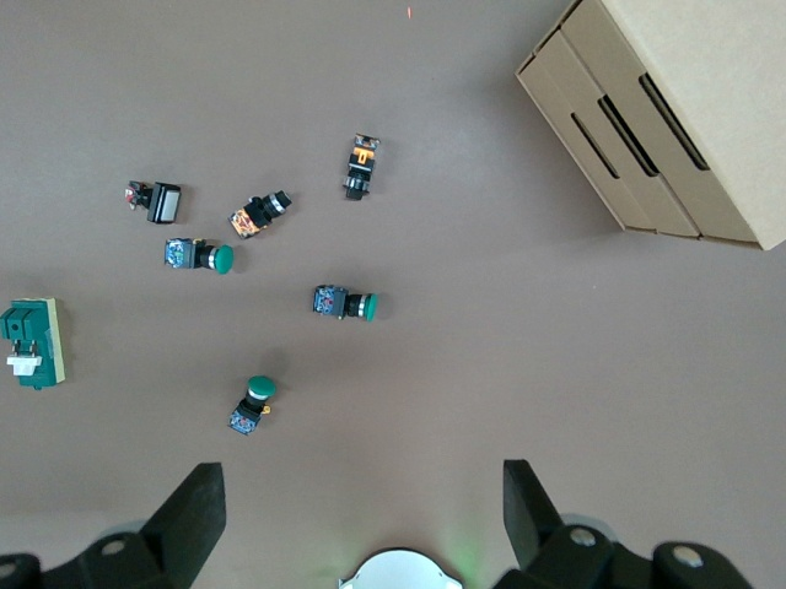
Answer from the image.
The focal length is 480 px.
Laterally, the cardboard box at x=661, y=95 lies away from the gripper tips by 20.8 centimeters right.
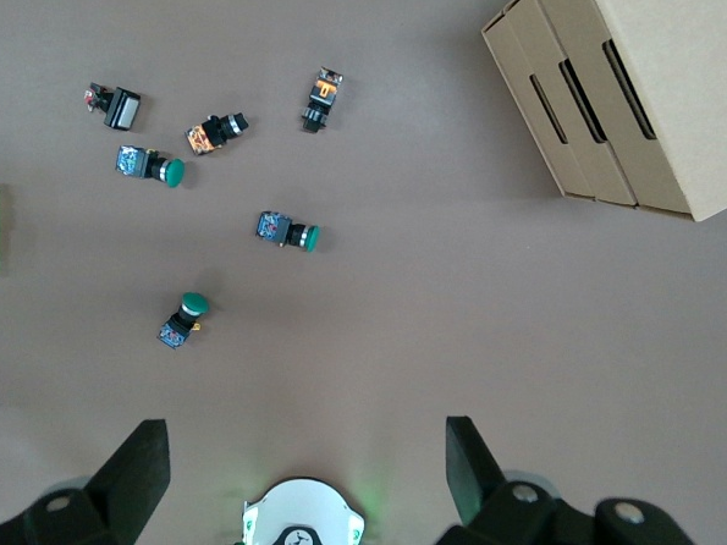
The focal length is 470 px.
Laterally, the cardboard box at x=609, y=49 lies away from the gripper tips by 22.7 centimeters right.
